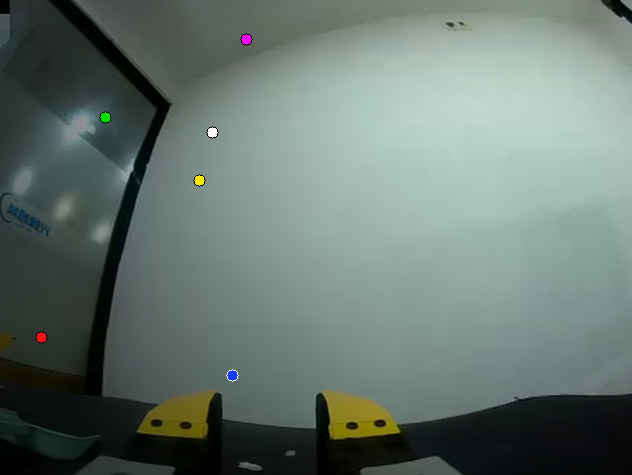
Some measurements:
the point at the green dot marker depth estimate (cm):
103
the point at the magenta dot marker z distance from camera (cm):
132
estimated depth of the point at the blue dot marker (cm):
68
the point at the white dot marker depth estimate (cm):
117
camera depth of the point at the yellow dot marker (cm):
104
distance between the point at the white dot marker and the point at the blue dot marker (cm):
99
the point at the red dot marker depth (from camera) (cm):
62
